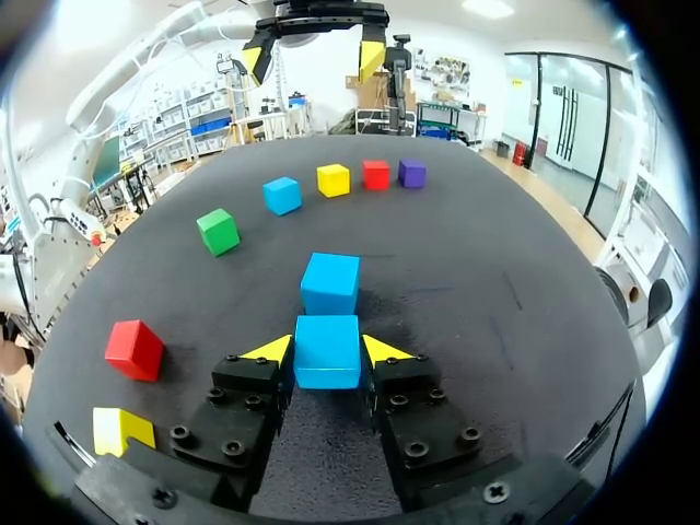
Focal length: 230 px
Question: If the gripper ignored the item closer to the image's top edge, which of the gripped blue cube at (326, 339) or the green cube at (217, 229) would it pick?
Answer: The gripped blue cube

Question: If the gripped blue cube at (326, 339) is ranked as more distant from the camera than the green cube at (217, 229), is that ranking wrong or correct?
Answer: Wrong

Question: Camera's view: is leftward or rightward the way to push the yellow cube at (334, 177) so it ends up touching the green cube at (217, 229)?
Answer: Leftward

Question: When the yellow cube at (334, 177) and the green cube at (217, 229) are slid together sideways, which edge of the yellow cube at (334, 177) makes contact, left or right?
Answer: Left

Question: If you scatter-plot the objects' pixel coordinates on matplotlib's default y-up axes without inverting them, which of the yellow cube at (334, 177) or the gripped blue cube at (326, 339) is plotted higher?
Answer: The gripped blue cube

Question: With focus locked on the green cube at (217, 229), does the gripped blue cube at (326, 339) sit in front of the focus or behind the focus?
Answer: In front of the focus

